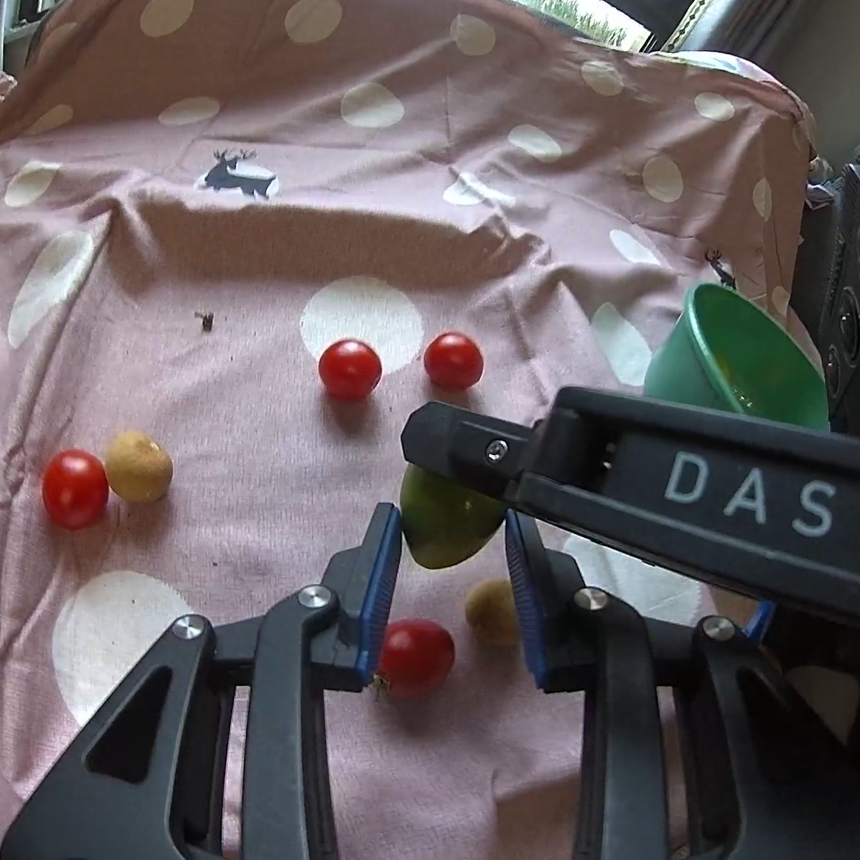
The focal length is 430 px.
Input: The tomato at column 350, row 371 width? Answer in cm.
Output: 2.8 centimeters
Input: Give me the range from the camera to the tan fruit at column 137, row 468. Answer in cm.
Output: 11.7 centimeters
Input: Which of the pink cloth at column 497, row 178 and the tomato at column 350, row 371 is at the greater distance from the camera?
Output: the pink cloth
